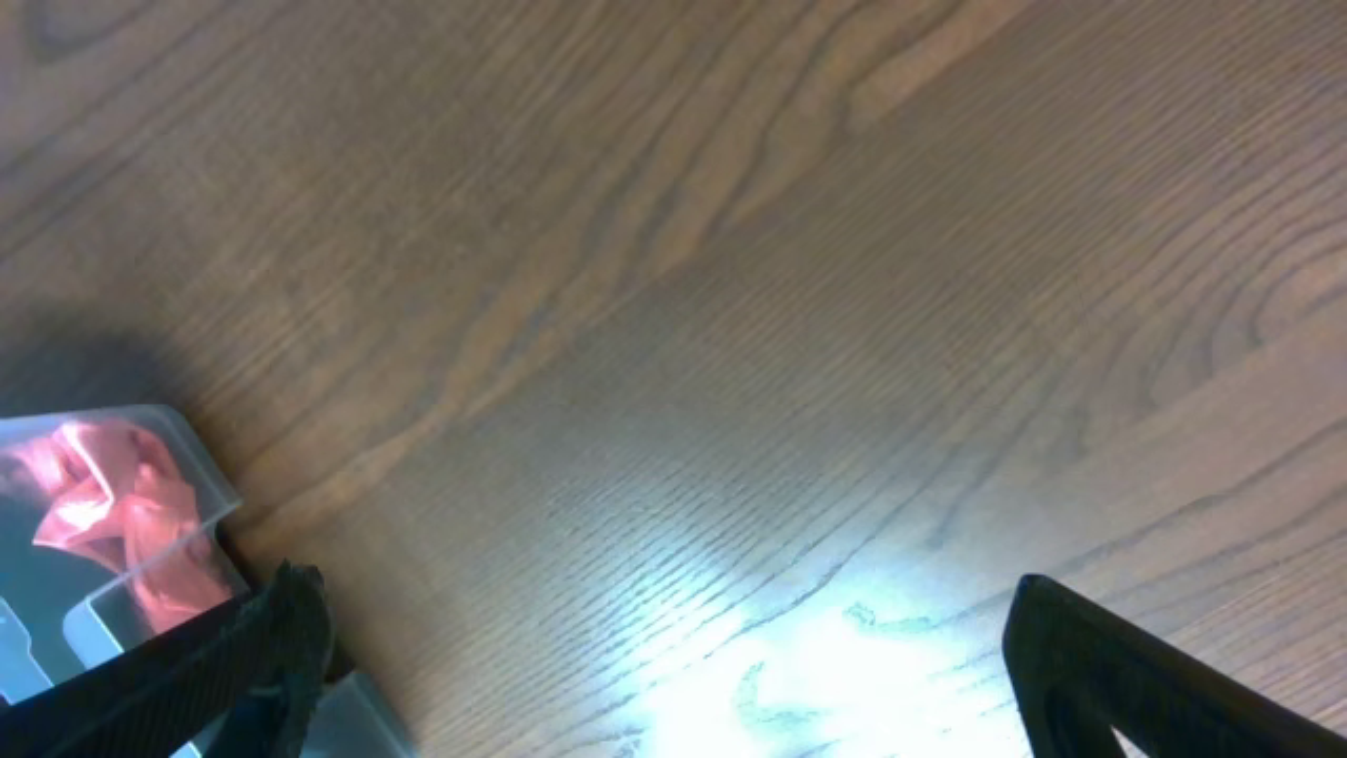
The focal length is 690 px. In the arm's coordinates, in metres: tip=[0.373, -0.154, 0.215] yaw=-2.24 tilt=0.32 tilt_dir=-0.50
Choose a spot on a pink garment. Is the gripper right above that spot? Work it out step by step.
Pink garment: pixel (106, 470)
Going straight down, the gripper lands at: (697, 398)
Error right in the picture: about -0.249 m
Error up in the picture: about -0.026 m
Picture right, in the arm's axes = (cos(yaw), sin(yaw)) = (cos(-2.24), sin(-2.24)) = (-0.620, -0.784)
Picture up, in the arm's axes = (-sin(yaw), cos(yaw)) = (0.784, -0.620)
Move = error right * picture right + error up * picture up = -0.249 * (-0.620, -0.784) + (-0.026) * (0.784, -0.620) = (0.134, 0.211) m
Goal = tip + move = (0.373, -0.154) + (0.134, 0.211) = (0.507, 0.057) m
Length of the move = sqrt(0.134^2 + 0.211^2) = 0.250 m
Lined up (within 0.02 m)? 0.250 >= 0.02, so no
